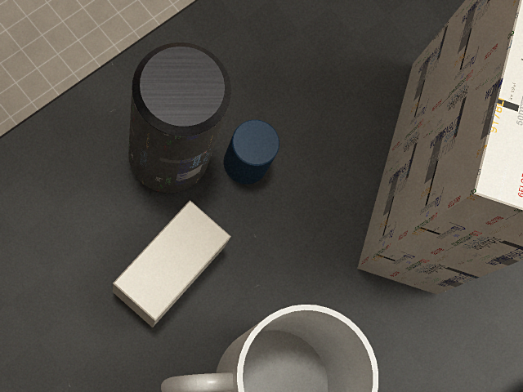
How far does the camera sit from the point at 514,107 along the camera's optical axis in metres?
0.43

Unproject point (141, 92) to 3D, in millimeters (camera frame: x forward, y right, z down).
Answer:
(486, -63, -54)

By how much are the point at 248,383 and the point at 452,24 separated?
260 millimetres

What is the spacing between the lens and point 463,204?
43.8cm

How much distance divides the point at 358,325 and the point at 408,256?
80 millimetres

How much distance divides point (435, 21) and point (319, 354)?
0.847 ft

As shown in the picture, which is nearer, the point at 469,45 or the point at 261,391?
the point at 469,45

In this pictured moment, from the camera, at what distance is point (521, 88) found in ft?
1.43

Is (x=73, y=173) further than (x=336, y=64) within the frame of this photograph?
No

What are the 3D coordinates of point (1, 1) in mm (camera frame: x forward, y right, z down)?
(1589, -446, -334)

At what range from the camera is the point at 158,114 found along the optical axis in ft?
1.59

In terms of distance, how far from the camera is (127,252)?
600 millimetres

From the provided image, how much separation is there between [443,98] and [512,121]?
10.9 cm

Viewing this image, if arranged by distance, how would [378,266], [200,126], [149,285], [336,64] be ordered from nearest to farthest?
[200,126] < [149,285] < [378,266] < [336,64]

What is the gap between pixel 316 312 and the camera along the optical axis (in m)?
0.50

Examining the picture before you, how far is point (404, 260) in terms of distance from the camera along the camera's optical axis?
22.30 inches

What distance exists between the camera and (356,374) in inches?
20.64

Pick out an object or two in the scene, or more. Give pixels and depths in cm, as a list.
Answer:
- box (170,263): 56.1 cm
- cylinder (251,151): 57.8 cm
